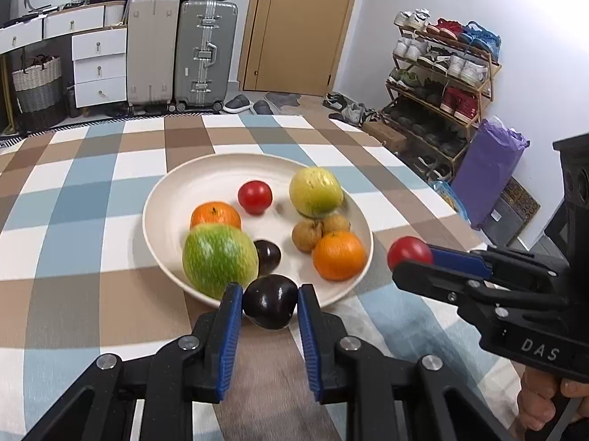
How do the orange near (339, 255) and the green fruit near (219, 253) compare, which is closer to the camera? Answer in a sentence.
In the depth comparison of the orange near (339, 255) and the green fruit near (219, 253), the closer one is the green fruit.
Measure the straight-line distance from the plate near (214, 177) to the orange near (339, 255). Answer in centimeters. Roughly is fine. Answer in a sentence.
In the real scene, the plate near (214, 177) and the orange near (339, 255) are separated by 16 centimetres, point to point.
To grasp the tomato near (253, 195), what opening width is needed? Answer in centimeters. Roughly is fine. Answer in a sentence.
A gripper closing on the tomato near (253, 195) needs an opening of about 3 centimetres.
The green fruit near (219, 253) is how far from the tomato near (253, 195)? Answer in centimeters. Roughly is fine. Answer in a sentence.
The actual distance between the tomato near (253, 195) and the green fruit near (219, 253) is close to 10 centimetres.
